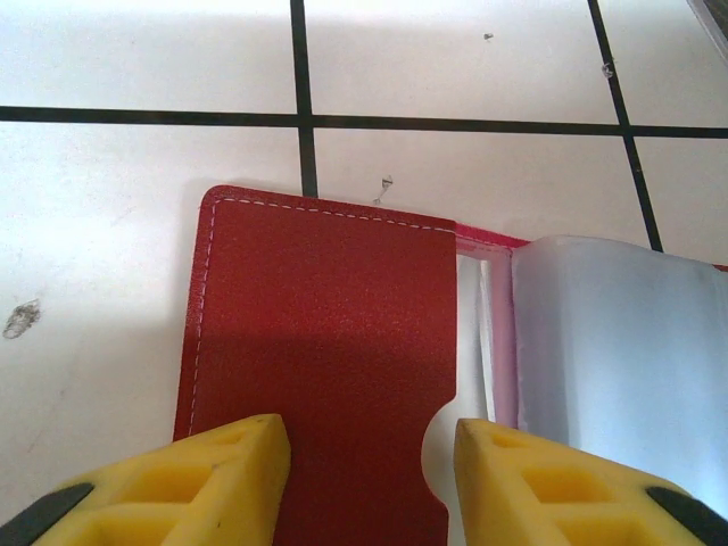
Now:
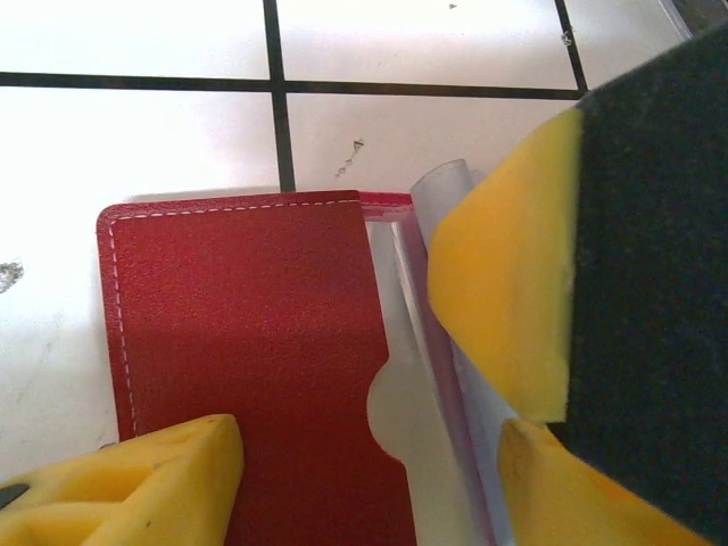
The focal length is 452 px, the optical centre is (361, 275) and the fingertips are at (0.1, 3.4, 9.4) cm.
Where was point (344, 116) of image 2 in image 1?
[374, 153]
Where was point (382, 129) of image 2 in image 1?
[414, 166]
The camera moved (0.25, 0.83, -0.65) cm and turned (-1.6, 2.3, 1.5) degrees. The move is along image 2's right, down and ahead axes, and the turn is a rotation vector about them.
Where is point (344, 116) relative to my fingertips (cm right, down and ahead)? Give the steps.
Match in image 1: (374, 153)
Lens distortion: small
Without the rotation = (374, 153) rotated by (1.6, -2.3, -1.5) degrees = (352, 139)
Disparity in y = 139 - 116 = 23 px
Pixels from centre = 139 - 275 = -136 px
Depth = (focal length * move down - pixels from centre * move ahead) / disparity = (452 * 0.83 - (-136) * (-0.65)) / 23 = (375.16 - 88.4) / 23 = 286.76 / 23 = 12.5 cm
Right of the camera = (x - centre x) * depth / focal length = (344 - 361) * 12.5 / 452 = -0.5 cm
Down from the camera = (y - centre y) * depth / focal length = (116 - 275) * 12.5 / 452 = -4.4 cm
From the fingertips = (right, down, depth) - fingertips = (-0.5, -4.4, 12.5) - (0.1, 3.4, 9.4) = (-0.6, -7.8, 3.1) cm
Would closing now pinch that exact spot? no
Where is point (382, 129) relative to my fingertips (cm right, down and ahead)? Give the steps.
Match in image 1: (414, 166)
Lens distortion: small
Without the rotation = (414, 166) rotated by (1.6, -2.3, -1.5) degrees = (393, 152)
Disparity in y = 152 - 129 = 23 px
Pixels from centre = 152 - 275 = -123 px
Depth = (focal length * move down - pixels from centre * move ahead) / disparity = (452 * 0.83 - (-123) * (-0.65)) / 23 = (375.16 - 79.95) / 23 = 295.21 / 23 = 12.8 cm
Right of the camera = (x - centre x) * depth / focal length = (382 - 361) * 12.8 / 452 = 0.6 cm
Down from the camera = (y - centre y) * depth / focal length = (129 - 275) * 12.8 / 452 = -4.1 cm
From the fingertips = (right, down, depth) - fingertips = (0.6, -4.1, 12.8) - (0.1, 3.4, 9.4) = (0.5, -7.5, 3.4) cm
Would closing now pinch that exact spot? no
